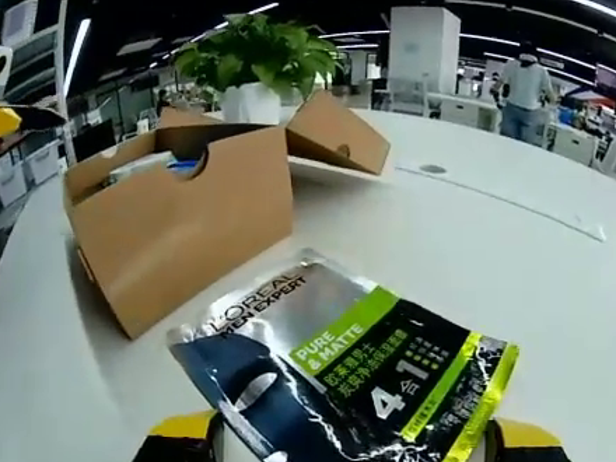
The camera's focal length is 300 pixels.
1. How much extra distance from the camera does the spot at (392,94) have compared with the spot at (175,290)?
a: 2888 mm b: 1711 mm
a
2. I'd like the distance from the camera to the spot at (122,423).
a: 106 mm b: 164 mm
a
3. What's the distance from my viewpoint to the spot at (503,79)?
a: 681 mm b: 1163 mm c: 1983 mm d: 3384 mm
c
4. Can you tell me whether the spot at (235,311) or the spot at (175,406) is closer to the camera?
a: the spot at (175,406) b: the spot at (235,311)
a
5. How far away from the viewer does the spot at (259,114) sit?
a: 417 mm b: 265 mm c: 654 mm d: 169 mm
c
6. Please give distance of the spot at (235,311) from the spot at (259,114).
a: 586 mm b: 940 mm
a
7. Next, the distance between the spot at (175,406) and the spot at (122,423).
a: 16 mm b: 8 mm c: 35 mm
c
